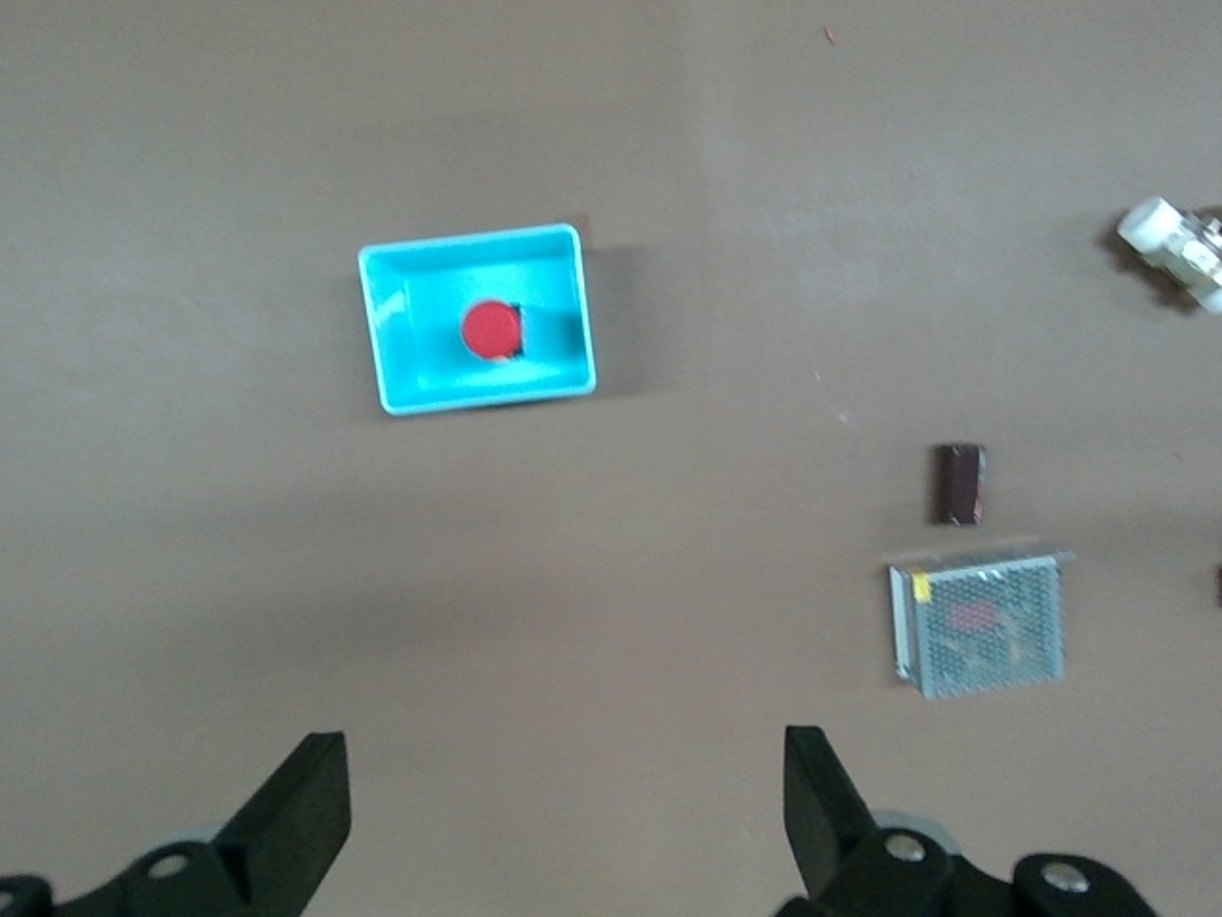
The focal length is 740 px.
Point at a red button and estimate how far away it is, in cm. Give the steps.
Position in the image: (491, 331)
Endpoints: (492, 300), (492, 360)
Apparent size = 360 - 300 = 60 px
Real size ≈ 3.8 cm
Depth = focal length * real size / apparent size = 740 * 3.8 / 60 = 46.9 cm
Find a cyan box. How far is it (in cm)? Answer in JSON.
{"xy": [394, 325], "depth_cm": 51.8}
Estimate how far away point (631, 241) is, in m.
0.55
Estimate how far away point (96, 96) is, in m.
0.53
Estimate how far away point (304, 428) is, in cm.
56.5
